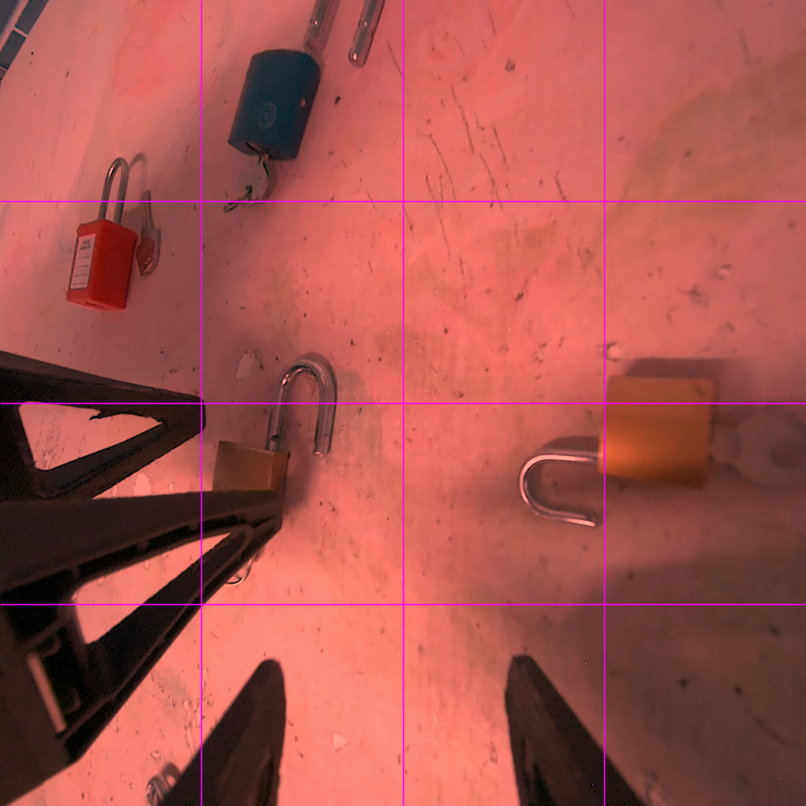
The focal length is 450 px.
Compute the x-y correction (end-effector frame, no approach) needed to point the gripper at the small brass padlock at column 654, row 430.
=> Right 5.5 centimetres / up 4.4 centimetres.
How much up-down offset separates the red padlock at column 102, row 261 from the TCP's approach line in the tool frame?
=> Up 4.6 centimetres.
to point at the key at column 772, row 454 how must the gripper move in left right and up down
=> Right 7.4 centimetres / up 4.4 centimetres.
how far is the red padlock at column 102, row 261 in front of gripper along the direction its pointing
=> ~21.8 centimetres.
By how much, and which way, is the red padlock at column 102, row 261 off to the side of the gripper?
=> Left 16.5 centimetres.
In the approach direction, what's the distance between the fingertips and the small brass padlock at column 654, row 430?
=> ~2.0 centimetres.
